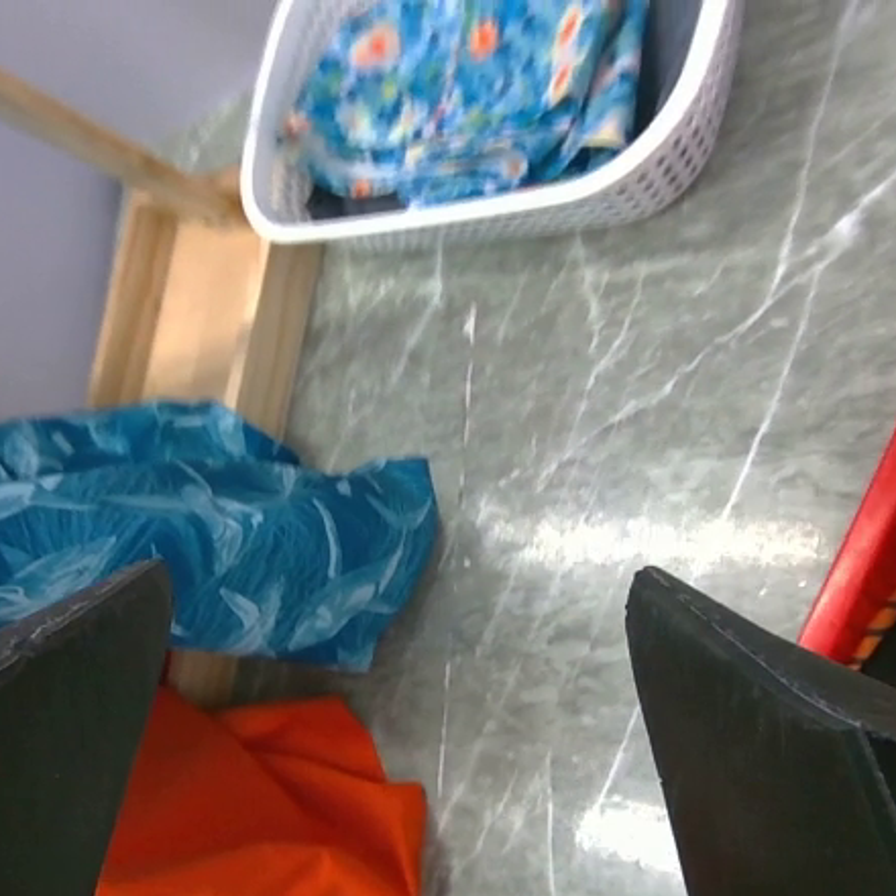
Looking at this frame, how far are the fingertips from the white basket at 646,163 in cm? A rough figure will do. Reply in plain English.
The distance separating the white basket at 646,163 from the fingertips is 33cm.

